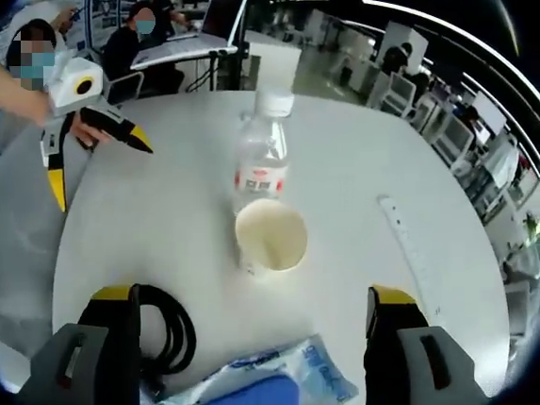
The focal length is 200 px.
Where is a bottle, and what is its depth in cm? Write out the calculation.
Position in the image: (260, 164)
Opposite edges: (239, 148), (287, 153)
Apparent size = √((287 − 239)² + (153 − 148)²) = 48 px
Actual size ≈ 4.6 cm
Distance from the camera = focal length × actual size / apparent size = 200 × 4.6 / 48 = 19.2 cm
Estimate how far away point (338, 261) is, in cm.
25.3
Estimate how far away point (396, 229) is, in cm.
29.8
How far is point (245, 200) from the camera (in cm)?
22.8
